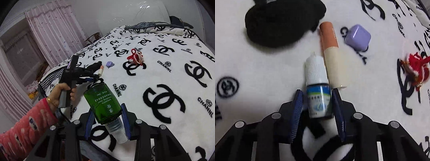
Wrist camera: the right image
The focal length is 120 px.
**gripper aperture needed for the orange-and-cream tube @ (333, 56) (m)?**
About 0.019 m.

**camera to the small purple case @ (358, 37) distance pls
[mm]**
About 155 mm.

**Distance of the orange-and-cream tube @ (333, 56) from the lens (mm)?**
About 131 mm.

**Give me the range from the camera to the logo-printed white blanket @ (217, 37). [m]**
About 0.096 m.

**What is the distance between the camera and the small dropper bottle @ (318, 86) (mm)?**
About 111 mm.

